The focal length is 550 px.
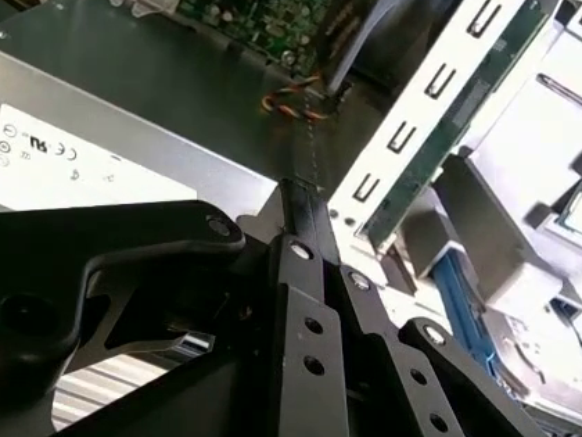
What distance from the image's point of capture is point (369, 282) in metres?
0.126

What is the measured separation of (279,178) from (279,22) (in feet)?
0.461

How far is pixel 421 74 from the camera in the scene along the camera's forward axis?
179mm

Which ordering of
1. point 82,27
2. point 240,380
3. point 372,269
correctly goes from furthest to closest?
point 372,269 > point 82,27 > point 240,380

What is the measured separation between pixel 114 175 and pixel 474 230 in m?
0.201

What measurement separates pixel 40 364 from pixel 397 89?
155 millimetres

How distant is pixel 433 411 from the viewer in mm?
84

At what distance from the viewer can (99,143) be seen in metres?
0.206

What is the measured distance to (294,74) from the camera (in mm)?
337

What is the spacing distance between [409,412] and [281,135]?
19.3 centimetres

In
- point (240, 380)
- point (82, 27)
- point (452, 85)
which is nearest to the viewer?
point (240, 380)

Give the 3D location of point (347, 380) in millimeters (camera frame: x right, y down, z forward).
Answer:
(10, 30, 101)

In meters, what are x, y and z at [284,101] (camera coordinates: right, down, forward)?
(-0.003, -0.060, 0.283)

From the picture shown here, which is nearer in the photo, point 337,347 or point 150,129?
point 337,347

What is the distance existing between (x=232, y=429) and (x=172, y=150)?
0.151 meters

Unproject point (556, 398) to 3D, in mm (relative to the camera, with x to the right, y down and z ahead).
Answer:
(143, 97, 296)

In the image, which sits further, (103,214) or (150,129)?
(150,129)

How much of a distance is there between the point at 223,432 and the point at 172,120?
16.1 centimetres

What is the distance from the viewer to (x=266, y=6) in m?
0.315

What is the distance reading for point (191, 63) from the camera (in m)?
0.280

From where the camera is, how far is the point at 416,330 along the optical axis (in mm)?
114

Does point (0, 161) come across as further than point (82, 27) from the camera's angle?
No

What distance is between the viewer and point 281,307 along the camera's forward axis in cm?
9.2
